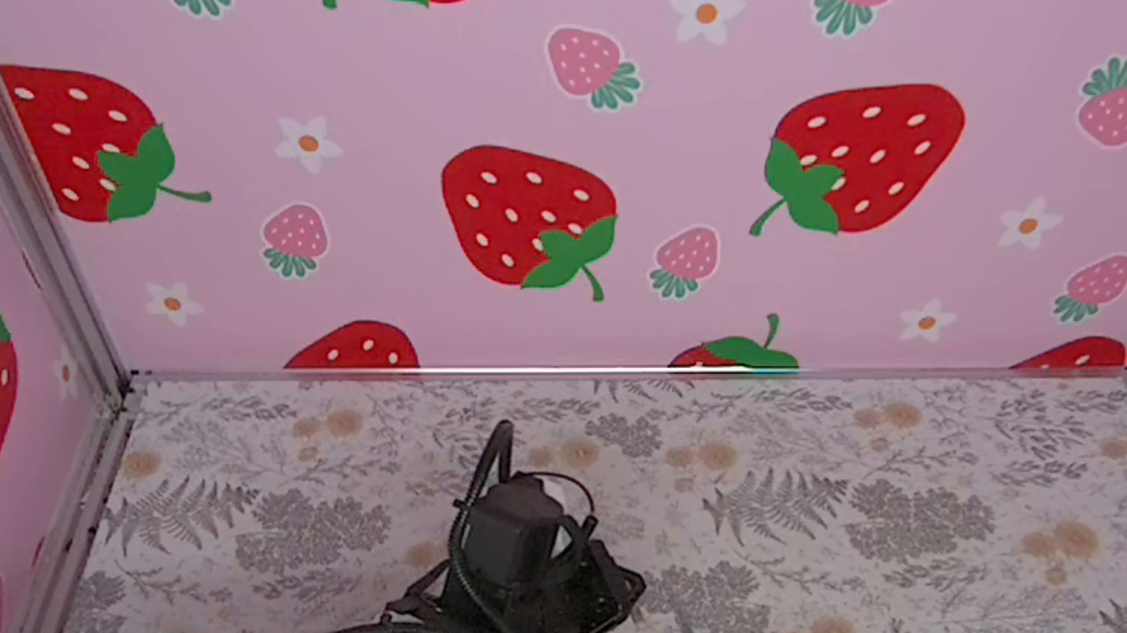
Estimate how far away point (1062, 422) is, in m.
1.203
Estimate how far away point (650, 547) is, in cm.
109.7
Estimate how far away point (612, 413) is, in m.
1.218
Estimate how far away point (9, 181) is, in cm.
103.7
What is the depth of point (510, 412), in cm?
121.8
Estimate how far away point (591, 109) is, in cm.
103.0
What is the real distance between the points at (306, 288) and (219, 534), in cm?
27.9
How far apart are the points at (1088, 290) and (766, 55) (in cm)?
46.7
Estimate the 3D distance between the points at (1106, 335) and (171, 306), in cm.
104.4
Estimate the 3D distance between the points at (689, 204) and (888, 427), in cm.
32.6
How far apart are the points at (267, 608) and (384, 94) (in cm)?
49.4
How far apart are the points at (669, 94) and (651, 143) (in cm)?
5.5
